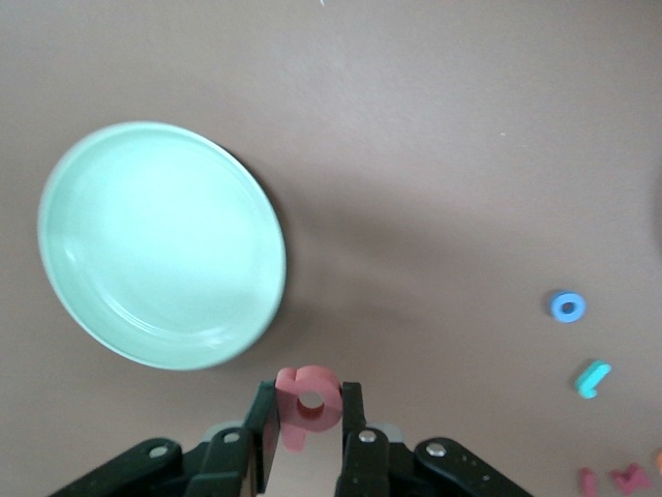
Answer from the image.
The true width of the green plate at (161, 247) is 7.9 inches.
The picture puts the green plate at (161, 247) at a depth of 13.1 inches.
